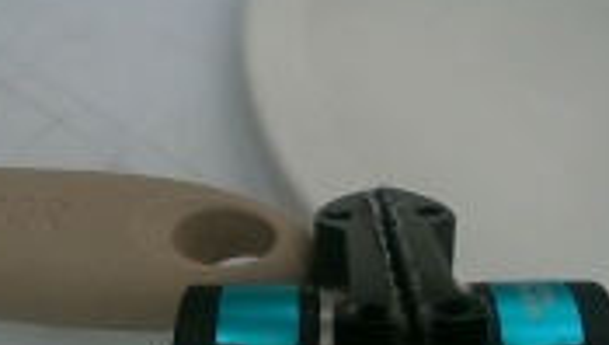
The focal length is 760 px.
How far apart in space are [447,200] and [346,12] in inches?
2.13

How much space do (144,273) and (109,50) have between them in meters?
0.100

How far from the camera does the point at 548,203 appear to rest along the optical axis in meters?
0.138

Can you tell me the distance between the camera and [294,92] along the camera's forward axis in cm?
15.6

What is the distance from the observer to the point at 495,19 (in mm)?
169

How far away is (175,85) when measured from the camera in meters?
0.173

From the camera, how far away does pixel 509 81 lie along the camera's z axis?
0.516 feet

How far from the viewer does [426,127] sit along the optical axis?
0.150 metres

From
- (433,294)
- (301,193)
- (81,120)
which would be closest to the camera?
(433,294)

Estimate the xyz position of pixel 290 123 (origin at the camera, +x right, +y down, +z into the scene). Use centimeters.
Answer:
(-0.3, -0.9, 15.1)

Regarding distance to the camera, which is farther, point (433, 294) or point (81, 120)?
point (81, 120)

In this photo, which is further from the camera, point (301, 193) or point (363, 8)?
point (363, 8)

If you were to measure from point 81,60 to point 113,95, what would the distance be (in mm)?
15

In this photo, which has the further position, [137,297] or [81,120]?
[81,120]

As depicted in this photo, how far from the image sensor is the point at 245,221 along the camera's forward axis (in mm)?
101

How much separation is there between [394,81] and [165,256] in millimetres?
78

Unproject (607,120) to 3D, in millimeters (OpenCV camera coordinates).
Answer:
(59, -10, 150)

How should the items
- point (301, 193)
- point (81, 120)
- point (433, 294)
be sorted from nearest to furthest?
point (433, 294)
point (301, 193)
point (81, 120)

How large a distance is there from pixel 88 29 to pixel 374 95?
7.6 centimetres

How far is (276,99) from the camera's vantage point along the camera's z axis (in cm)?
15.5

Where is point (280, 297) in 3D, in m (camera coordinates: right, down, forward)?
(-0.003, 0.014, 0.081)

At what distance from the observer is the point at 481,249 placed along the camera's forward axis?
13.2 centimetres

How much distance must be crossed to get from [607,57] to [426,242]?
95 mm
